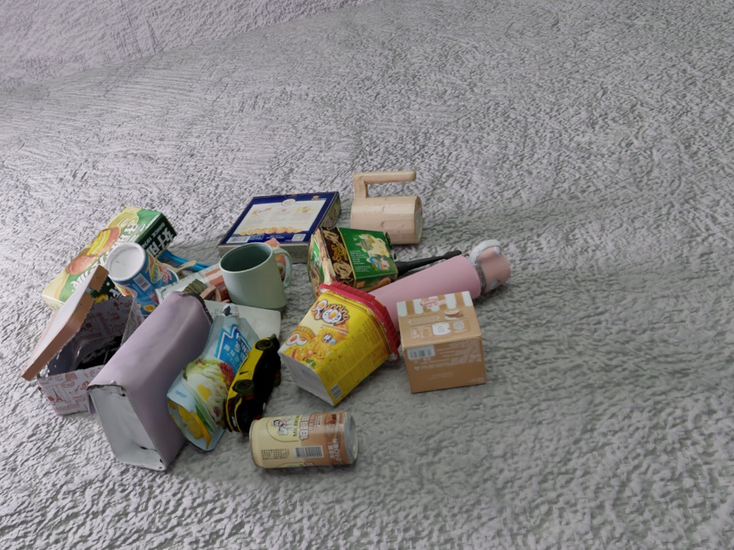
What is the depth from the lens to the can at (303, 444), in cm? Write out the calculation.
Edges: (249, 443), (357, 438)
Physical size parallel to the image plane ≈ 12.4 cm
Apparent size = √((357 - 249)² + (443 - 438)²) = 108 px
Focal length ≈ 710 px
Distance from the camera = focal length × physical size / apparent size = 710 × 12.4 / 108 = 81.5 cm
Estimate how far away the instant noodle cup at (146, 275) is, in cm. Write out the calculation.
Edges: (106, 257), (159, 302)
Physical size parallel to the image plane ≈ 11.4 cm
Apparent size = √((159 - 106)² + (302 - 257)²) = 70 px
Distance from the camera = focal length × physical size / apparent size = 710 × 11.4 / 70 = 115.6 cm
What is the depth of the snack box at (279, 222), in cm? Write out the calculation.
Edges: (226, 232), (335, 225)
Physical size parallel to the image plane ≈ 19.7 cm
Apparent size = √((335 - 226)² + (232 - 225)²) = 109 px
Distance from the camera = focal length × physical size / apparent size = 710 × 19.7 / 109 = 128.3 cm
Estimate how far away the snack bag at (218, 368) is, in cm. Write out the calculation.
Edges: (235, 306), (185, 437)
Physical size parallel to the image plane ≈ 18.2 cm
Apparent size = √((235 - 185)² + (437 - 306)²) = 140 px
Distance from the camera = focal length × physical size / apparent size = 710 × 18.2 / 140 = 92.3 cm
